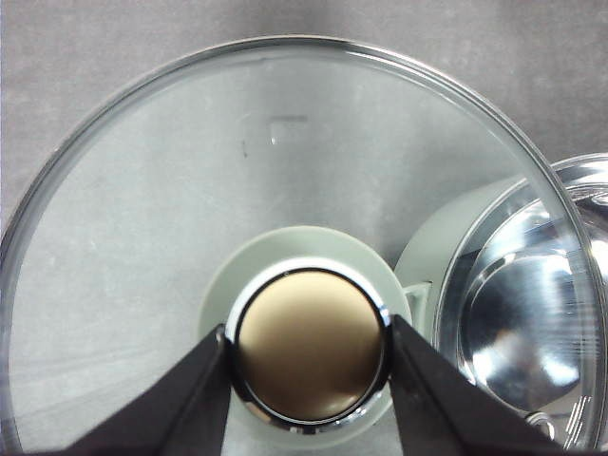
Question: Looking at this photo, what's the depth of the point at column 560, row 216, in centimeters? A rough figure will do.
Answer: 18

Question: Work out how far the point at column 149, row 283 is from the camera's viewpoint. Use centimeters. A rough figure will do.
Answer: 38

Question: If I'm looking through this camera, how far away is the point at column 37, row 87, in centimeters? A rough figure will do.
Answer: 39

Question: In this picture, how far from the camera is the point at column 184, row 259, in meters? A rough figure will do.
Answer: 0.38

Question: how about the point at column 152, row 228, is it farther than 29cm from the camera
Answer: yes

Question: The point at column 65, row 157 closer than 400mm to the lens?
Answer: yes

